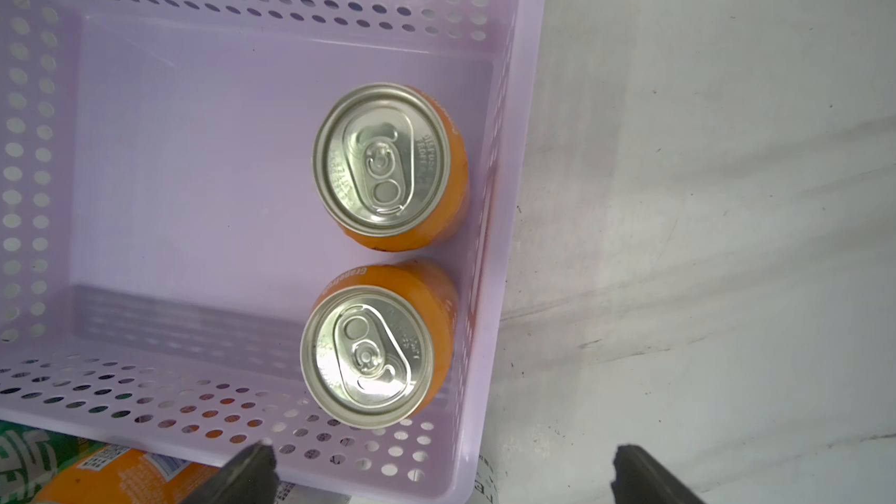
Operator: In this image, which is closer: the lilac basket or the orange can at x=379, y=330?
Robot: orange can
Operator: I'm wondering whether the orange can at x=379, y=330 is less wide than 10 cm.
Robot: Yes
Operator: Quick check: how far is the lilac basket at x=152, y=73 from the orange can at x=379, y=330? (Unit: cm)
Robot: 27.0
